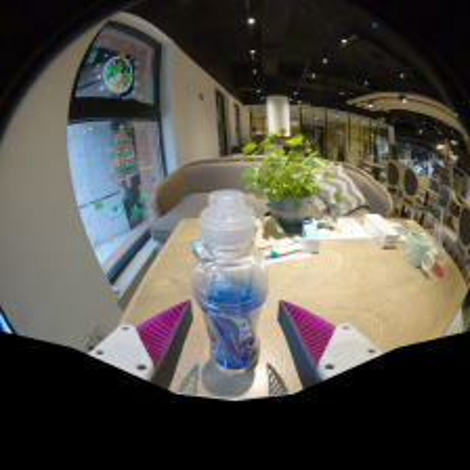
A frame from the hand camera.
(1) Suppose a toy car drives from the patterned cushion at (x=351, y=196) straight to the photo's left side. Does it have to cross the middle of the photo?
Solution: yes
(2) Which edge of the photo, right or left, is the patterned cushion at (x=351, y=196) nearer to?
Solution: right
